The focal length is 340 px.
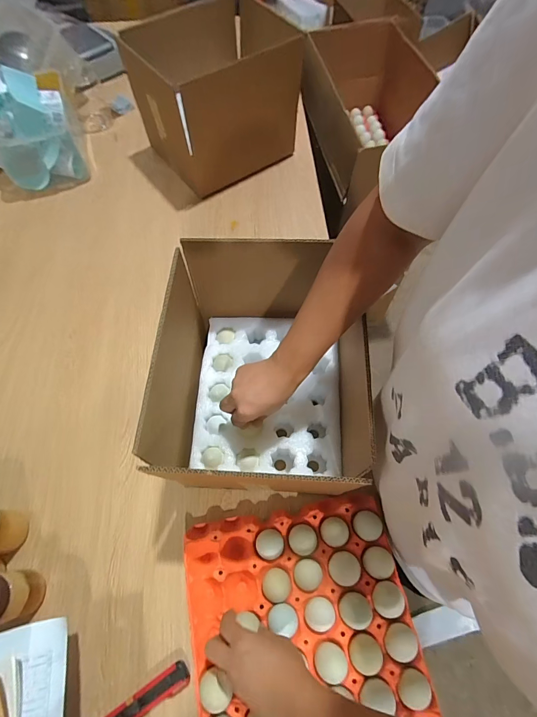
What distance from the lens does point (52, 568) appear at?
0.470 meters

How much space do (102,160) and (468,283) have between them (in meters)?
1.005

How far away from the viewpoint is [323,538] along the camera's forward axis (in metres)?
0.447

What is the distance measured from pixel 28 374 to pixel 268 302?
46.6 cm

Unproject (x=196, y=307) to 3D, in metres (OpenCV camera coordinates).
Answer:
(-0.118, -0.074, 0.561)

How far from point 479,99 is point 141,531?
1.950 ft

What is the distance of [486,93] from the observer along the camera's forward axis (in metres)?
0.206

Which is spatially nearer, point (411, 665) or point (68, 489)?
point (411, 665)

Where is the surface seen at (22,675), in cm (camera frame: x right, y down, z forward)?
(-27.3, 35.2, 33.0)

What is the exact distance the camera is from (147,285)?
757 mm

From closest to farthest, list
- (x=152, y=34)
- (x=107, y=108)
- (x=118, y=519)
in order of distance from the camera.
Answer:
1. (x=118, y=519)
2. (x=152, y=34)
3. (x=107, y=108)

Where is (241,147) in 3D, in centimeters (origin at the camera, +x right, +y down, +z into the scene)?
(-6.5, -47.1, 84.3)

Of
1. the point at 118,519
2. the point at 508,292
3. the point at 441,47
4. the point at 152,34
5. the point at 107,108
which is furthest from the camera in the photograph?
the point at 441,47

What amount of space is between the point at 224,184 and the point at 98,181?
0.308 m

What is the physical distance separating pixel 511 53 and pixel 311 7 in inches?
75.80

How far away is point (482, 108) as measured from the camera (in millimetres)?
210

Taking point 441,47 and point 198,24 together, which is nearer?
point 198,24

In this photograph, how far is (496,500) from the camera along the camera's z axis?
0.186 meters

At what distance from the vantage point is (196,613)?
1.354 feet

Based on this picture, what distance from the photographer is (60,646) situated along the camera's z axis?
359mm

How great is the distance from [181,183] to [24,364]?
55.1cm

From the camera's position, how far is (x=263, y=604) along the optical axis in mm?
412

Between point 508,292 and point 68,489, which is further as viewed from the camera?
point 68,489
